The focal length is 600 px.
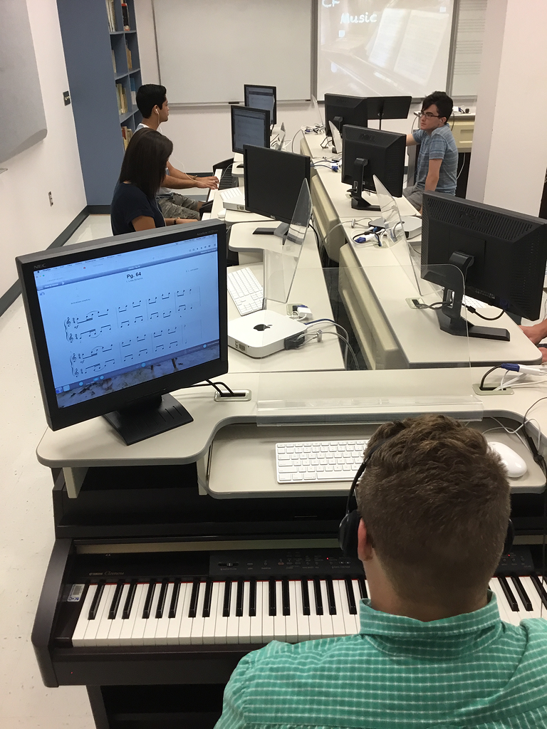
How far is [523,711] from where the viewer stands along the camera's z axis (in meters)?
0.63

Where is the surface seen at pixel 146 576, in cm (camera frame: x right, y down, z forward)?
(-29, 49, 138)

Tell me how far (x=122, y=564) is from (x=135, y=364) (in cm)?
47

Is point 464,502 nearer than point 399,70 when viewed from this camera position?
Yes

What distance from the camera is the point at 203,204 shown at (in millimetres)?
4605

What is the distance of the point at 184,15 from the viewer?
6.74 m

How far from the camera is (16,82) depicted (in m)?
4.25

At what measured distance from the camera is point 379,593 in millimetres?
741

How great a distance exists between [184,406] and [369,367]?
534mm

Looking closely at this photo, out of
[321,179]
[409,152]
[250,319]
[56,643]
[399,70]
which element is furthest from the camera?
[399,70]

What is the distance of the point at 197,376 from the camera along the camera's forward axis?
4.82ft

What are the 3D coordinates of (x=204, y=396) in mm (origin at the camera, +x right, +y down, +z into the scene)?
(-179, 84, 1540)

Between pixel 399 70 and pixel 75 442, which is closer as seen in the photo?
pixel 75 442

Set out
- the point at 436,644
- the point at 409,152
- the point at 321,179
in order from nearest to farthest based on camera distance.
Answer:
the point at 436,644
the point at 321,179
the point at 409,152

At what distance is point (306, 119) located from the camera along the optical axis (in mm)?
7363

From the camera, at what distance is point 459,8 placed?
679 cm

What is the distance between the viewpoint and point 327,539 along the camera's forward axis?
55.2 inches

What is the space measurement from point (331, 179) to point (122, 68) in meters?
3.39

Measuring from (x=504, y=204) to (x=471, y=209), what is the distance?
10.3ft

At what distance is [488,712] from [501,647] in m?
0.08

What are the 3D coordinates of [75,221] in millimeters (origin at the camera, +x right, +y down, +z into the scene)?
(-1946, -1413, 5871)

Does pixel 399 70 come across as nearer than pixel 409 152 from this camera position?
No

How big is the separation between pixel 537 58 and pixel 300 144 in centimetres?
226
